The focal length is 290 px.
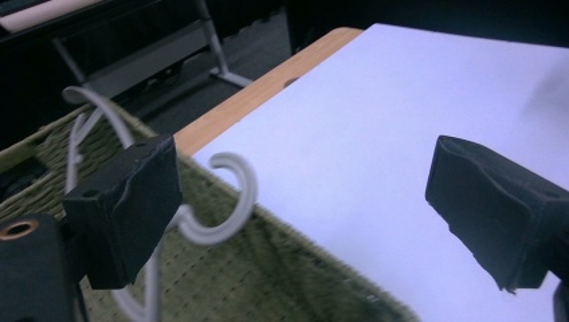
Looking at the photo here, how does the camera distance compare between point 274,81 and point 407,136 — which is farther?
point 274,81

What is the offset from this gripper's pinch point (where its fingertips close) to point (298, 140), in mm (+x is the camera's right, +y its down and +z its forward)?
(10, -32, 305)

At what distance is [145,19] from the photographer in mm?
1775

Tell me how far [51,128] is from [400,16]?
96.2 cm

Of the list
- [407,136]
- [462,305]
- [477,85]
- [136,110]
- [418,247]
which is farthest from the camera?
[136,110]

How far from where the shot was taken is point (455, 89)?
445 millimetres

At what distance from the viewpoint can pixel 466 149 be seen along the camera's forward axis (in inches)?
3.29

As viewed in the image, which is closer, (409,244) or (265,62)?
(409,244)

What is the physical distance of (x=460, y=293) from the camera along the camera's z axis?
24.2 centimetres

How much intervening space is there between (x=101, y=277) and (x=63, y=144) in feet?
1.124

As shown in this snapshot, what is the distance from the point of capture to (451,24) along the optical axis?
78.0cm

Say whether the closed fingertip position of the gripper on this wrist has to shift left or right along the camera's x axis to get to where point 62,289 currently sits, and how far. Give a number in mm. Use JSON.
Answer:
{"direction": "left", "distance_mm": 46}

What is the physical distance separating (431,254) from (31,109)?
176.1 centimetres

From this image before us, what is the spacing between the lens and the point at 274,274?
250 mm

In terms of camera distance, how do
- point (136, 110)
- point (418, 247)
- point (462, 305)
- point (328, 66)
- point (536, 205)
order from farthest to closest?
point (136, 110), point (328, 66), point (418, 247), point (462, 305), point (536, 205)

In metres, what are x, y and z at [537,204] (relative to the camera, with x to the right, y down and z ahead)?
(0.054, 0.009, 0.062)

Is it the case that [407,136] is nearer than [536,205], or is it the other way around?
[536,205]

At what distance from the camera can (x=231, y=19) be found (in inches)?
100.21

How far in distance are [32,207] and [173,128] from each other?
4.922 ft

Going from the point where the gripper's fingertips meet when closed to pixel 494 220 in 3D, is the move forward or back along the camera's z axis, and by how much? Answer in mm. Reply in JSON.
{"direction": "back", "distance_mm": 40}

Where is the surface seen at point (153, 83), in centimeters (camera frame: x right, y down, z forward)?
(-100.8, -59.6, 223.1)

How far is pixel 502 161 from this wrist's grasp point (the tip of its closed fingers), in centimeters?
5.9

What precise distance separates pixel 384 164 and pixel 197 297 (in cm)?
25.3

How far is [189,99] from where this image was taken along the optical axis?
1.984 meters

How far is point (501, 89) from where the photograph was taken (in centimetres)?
42.7

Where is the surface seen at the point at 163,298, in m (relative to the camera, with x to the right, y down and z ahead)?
(-0.115, 0.130, 0.275)

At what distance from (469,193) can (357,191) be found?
0.258 m
